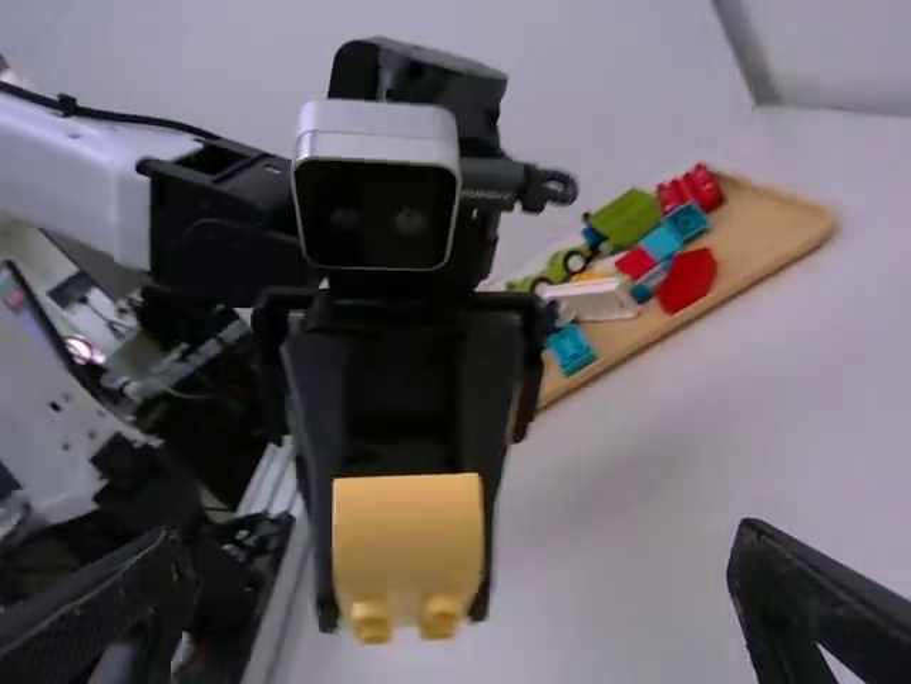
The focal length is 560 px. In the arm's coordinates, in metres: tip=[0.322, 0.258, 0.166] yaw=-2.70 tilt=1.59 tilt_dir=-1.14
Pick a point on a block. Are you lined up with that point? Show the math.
Block: pixel (410, 536)
Where the gripper would land if lowered straight down: below the picture
Gap right in the picture ≈ -0.016 m
Gap up in the picture ≈ 0.018 m
Picture right, in the arm's axes = (cos(yaw), sin(yaw)) = (cos(-2.70), sin(-2.70)) = (-0.904, -0.427)
Picture up, in the arm's axes = (-sin(yaw), cos(yaw)) = (0.427, -0.904)
Move = gap right · picture right + gap up · picture up = -0.016 · (-0.904, -0.427) + 0.018 · (0.427, -0.904) = (0.022, -0.009) m
Goal = tip + move = (0.322, 0.258) + (0.022, -0.009) = (0.344, 0.249) m
Length of the move = √(0.022² + (-0.009)²) = 0.024 m
Lined up (within 0.02 m)? 0.024 ≥ 0.02, so no
